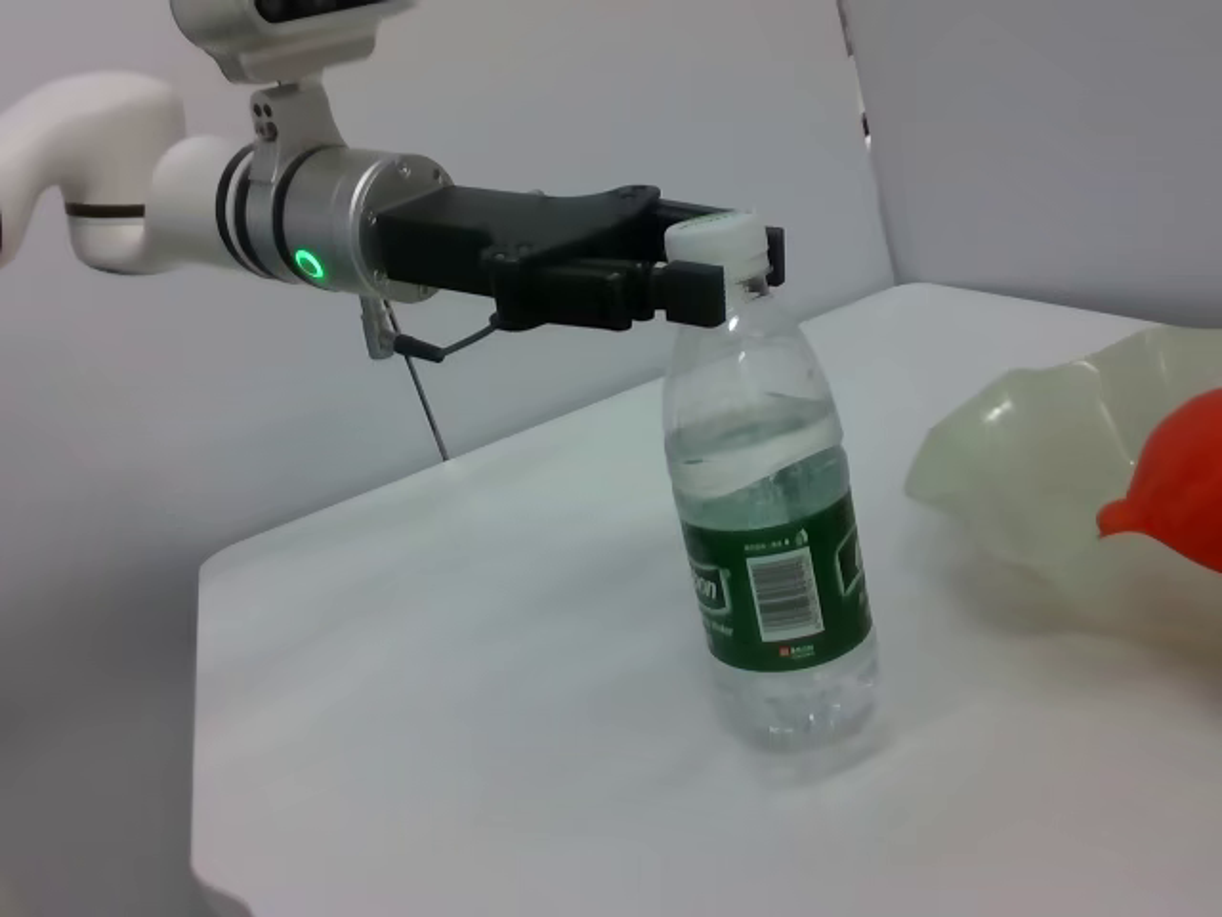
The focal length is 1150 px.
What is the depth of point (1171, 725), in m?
0.381
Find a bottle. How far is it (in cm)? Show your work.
Location: (757, 463)
Edge pixels: (714, 216), (807, 745)
Apparent size = sqrt((807 - 714)**2 + (745 - 216)**2) = 537 px
True size ~ 18.5 cm
Depth = focal length * true size / apparent size = 1150 * 18.5 / 537 = 39.6 cm
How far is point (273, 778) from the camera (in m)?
0.511
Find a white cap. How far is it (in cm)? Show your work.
Location: (728, 239)
Edge pixels: (667, 247), (768, 247)
Apparent size = 768 - 667 = 101 px
True size ~ 3.3 cm
Depth = focal length * true size / apparent size = 1150 * 3.3 / 101 = 37.6 cm
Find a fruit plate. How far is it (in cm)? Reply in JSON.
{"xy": [1028, 459], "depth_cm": 52.4}
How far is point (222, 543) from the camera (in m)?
0.828
